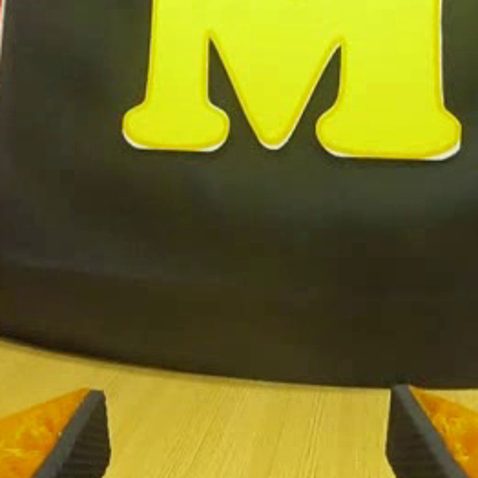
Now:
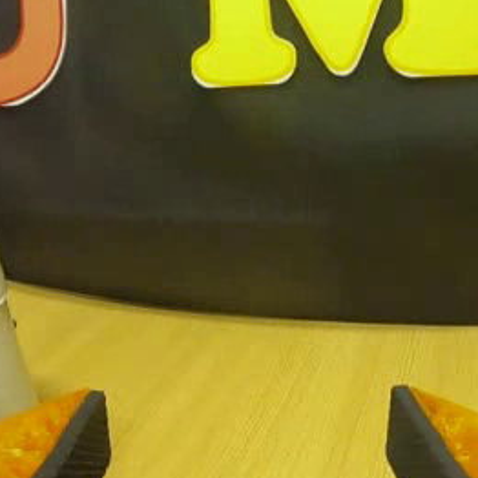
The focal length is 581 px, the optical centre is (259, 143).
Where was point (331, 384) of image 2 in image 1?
[242, 436]
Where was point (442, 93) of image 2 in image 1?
[366, 173]
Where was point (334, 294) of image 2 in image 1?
[243, 353]
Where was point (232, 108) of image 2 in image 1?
[159, 170]
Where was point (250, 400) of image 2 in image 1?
[162, 454]
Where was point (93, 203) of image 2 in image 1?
[9, 248]
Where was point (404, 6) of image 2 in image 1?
[340, 87]
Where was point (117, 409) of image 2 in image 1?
hidden
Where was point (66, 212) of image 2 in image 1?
out of view
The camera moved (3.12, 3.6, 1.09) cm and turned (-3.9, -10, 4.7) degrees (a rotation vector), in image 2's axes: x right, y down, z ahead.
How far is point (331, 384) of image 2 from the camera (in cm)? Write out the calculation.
Match in image 1: (242, 436)
Lens distortion: too large to triangulate
Depth ~ 56.6 cm
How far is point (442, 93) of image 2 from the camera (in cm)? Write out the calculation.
Match in image 1: (366, 173)
Lens distortion: too large to triangulate
Depth ~ 55.6 cm
